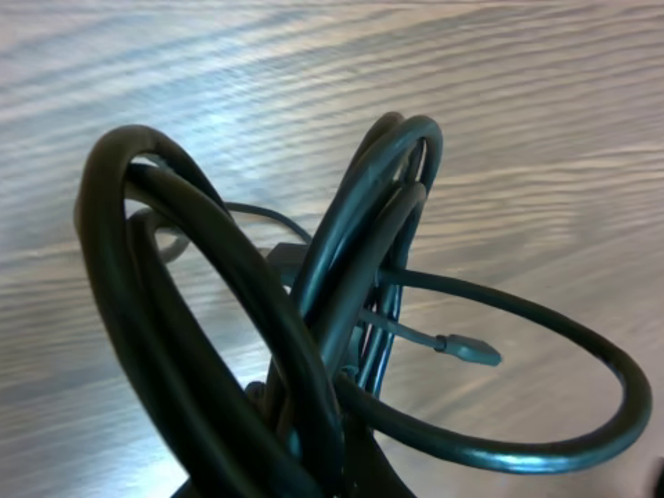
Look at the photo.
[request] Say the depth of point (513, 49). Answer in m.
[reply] 0.351
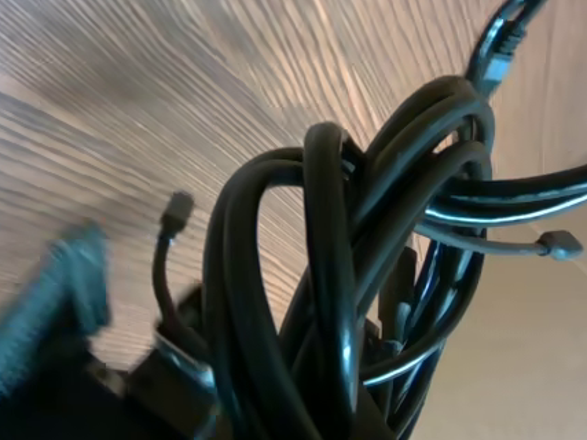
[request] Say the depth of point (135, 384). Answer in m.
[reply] 0.209
